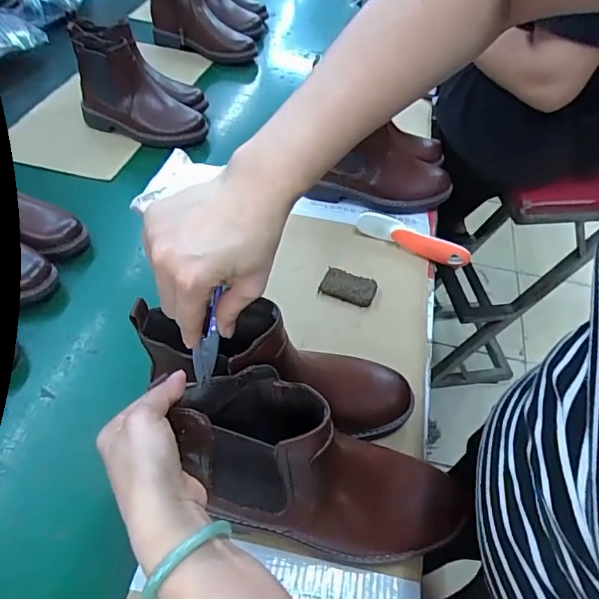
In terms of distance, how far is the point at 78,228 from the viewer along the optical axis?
69.0 cm

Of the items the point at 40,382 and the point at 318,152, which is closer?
the point at 318,152

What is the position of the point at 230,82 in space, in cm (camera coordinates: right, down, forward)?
(-14.9, -47.0, 103.9)

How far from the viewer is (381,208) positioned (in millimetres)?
752

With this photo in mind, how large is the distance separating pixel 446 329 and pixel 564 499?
1.36 m

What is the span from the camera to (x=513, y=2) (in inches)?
11.60

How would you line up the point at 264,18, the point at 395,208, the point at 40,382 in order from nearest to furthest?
the point at 40,382 → the point at 395,208 → the point at 264,18

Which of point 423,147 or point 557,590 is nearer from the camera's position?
point 557,590

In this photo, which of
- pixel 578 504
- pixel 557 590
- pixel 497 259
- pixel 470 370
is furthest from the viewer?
pixel 497 259

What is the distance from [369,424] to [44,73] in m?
1.00

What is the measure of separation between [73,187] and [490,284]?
4.738 ft

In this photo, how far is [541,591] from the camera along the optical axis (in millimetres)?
296

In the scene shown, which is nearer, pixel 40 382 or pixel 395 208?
pixel 40 382

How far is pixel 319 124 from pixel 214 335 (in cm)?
16.7

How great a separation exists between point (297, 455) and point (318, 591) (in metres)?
0.15

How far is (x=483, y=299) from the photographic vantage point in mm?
1182

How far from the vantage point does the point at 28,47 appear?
40.46 inches

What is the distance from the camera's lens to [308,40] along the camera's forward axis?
122.3 centimetres

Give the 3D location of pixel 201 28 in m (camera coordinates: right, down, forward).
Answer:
(-0.219, -0.608, 1.077)

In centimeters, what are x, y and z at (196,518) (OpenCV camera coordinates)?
(-6.4, 13.5, 29.8)

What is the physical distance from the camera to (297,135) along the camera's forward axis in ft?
0.98

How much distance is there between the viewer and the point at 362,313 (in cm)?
62.2

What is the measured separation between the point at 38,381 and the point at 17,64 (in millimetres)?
757
